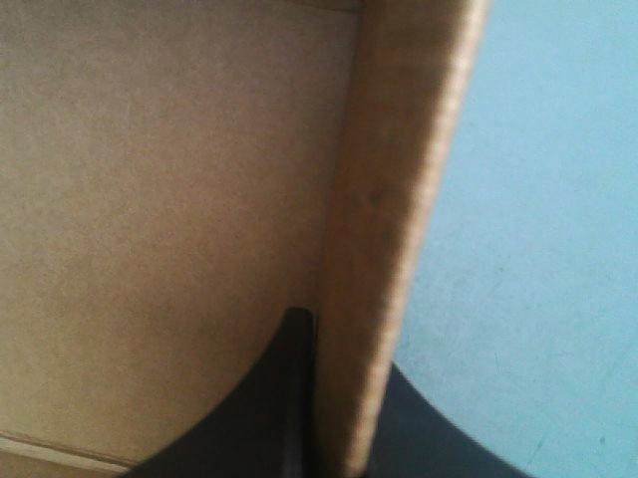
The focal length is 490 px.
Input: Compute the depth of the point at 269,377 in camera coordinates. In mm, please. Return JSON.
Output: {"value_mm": 86}
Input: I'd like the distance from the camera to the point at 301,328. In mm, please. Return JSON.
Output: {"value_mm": 106}
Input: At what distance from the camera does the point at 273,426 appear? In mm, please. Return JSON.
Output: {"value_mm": 71}
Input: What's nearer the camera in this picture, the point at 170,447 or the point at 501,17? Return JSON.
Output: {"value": "point at 170,447"}
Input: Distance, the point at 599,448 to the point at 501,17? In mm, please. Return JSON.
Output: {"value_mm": 273}
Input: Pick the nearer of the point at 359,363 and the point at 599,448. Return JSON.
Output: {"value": "point at 359,363"}
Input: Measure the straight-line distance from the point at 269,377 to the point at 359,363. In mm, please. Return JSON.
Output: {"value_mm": 26}
